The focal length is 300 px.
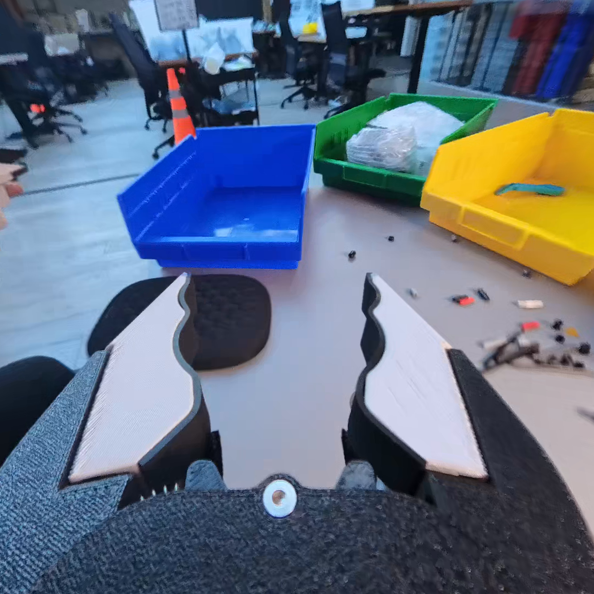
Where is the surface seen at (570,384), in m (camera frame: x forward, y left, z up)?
(0.255, -0.221, -0.072)

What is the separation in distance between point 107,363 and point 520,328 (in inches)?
13.68

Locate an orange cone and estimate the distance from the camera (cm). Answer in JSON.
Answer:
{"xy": [179, 106], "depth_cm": 227.5}

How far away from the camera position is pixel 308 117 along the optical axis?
3882 mm

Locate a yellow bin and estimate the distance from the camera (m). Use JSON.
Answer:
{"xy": [531, 231], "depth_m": 0.336}

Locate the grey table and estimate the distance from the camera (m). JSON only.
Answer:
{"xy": [313, 391], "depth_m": 0.257}

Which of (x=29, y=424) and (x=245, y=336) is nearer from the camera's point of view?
(x=245, y=336)

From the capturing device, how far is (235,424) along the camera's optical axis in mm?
237

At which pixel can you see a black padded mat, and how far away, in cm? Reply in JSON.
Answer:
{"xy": [231, 321], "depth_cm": 29.5}

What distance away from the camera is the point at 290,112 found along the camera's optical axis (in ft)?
13.51

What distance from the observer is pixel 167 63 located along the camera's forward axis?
219.0cm

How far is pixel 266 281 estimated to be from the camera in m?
0.37

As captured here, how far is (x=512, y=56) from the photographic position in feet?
13.25

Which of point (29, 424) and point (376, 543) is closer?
point (376, 543)

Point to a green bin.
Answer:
[336,161]

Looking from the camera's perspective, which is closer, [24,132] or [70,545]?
[70,545]

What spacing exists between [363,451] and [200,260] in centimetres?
32.9

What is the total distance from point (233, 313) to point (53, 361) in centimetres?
26.5

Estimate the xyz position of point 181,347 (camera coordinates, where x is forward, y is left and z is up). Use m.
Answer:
(0.090, 0.035, -0.016)

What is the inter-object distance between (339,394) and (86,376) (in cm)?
20.8

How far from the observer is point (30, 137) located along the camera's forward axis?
12.129 ft

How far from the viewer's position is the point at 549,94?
3.87 meters
